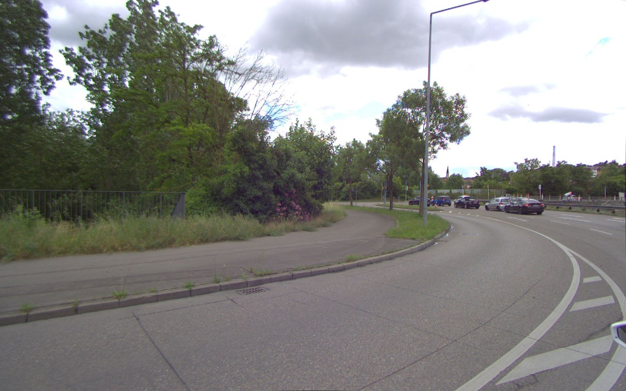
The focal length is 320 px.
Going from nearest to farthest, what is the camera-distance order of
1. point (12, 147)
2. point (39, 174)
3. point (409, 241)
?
1. point (409, 241)
2. point (12, 147)
3. point (39, 174)

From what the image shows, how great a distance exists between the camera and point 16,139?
2459cm

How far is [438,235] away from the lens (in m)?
13.8

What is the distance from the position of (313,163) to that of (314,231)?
5421 millimetres

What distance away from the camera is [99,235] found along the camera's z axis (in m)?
7.90

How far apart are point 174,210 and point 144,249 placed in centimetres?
411

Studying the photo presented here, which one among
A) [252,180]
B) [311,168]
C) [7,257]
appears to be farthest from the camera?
[311,168]

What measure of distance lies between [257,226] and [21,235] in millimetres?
6269

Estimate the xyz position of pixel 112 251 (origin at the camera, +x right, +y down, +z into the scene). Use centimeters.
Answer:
(-476, 121, 753)

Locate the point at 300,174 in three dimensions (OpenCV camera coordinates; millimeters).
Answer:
(-699, -1088, 15307)

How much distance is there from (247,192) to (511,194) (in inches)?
3090

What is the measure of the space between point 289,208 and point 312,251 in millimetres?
7072

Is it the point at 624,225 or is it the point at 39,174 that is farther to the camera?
the point at 39,174

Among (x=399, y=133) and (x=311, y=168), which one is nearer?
(x=311, y=168)

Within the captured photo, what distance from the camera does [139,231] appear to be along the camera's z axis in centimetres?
845

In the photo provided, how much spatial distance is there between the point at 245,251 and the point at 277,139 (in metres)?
7.82

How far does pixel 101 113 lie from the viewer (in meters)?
25.1

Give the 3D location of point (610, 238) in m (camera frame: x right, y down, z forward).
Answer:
(11.43, 1.52, 12.42)

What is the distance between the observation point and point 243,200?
13549mm

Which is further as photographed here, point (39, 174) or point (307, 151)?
point (39, 174)

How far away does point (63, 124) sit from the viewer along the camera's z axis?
1351 inches

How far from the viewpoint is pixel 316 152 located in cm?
1768

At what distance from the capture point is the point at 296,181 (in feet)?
53.3
